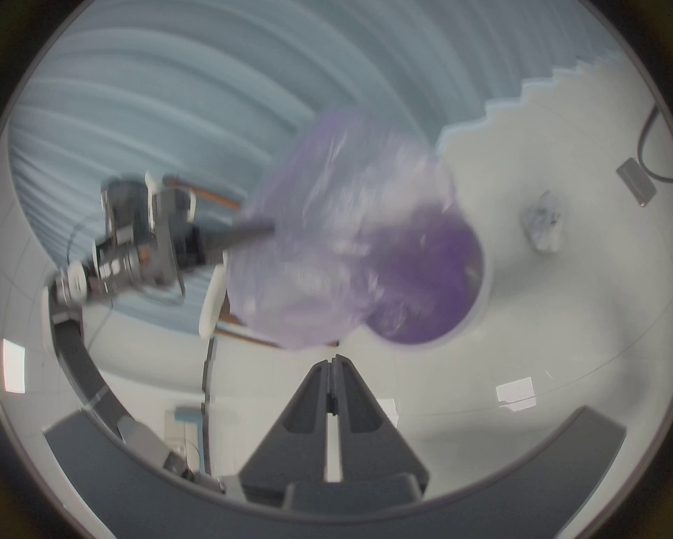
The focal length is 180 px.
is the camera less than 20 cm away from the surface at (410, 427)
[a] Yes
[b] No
[b]
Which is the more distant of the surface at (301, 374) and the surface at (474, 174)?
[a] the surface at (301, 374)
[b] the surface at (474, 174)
[a]
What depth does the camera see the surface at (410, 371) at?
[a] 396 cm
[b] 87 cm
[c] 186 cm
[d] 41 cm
[d]
